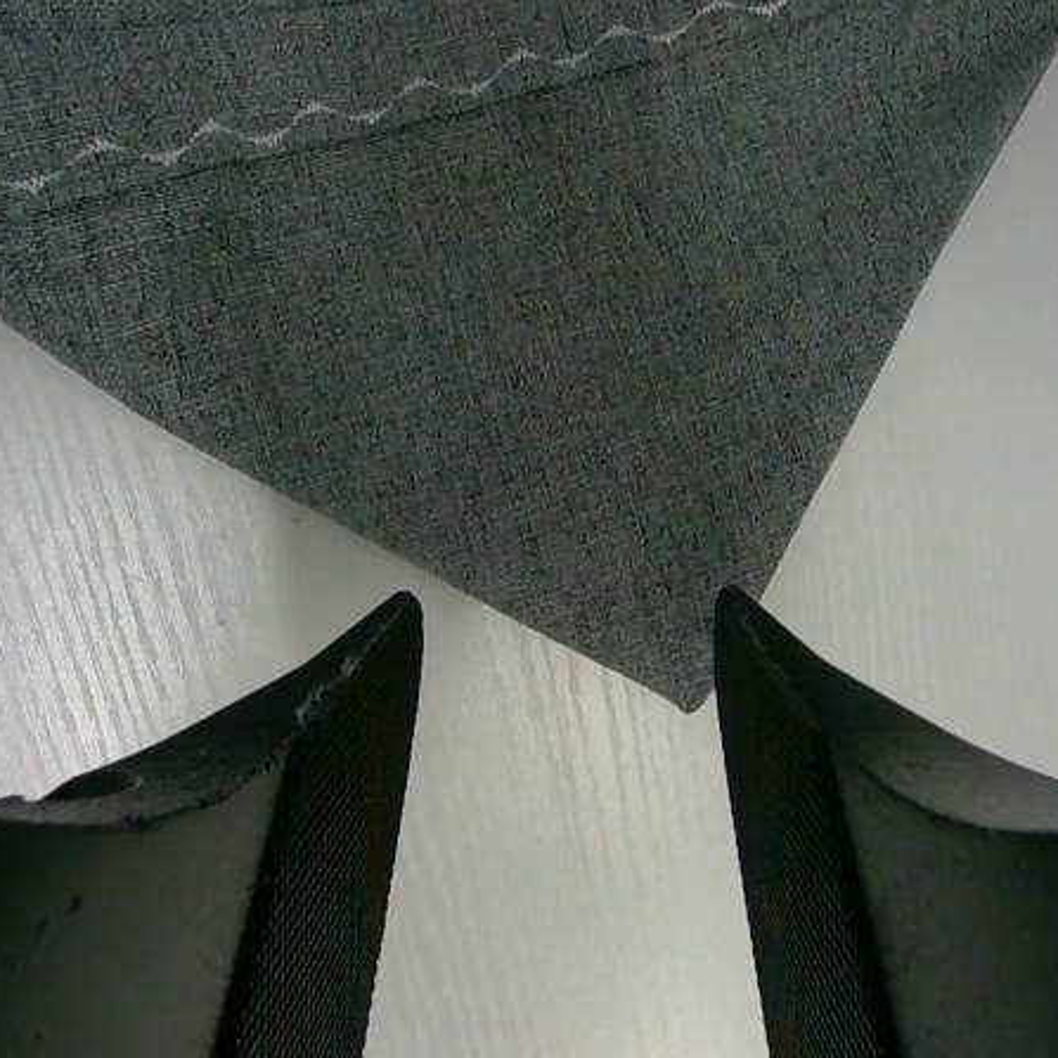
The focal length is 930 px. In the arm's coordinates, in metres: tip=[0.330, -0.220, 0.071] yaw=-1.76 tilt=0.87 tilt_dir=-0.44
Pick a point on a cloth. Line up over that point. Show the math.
Cloth: at (521, 240)
Spot straight below the gripper: (490, 570)
Offset right in the image ≈ 0.008 m
Offset up in the image ≈ 0.072 m
Image right, in the arm's axes = (cos(yaw), sin(yaw)) = (cos(-1.76), sin(-1.76)) = (-0.188, -0.982)
Image up, in the arm's axes = (-sin(yaw), cos(yaw)) = (0.982, -0.188)
Move = offset right × image right + offset up × image up = 0.008 × (-0.188, -0.982) + 0.072 × (0.982, -0.188) = (0.069, -0.021) m
Goal = tip + move = (0.330, -0.220) + (0.069, -0.021) = (0.399, -0.241) m
Length of the move = √(0.069² + (-0.021)²) = 0.072 m
Already lined up (within 0.02 m)? 0.072 ≥ 0.02, so no
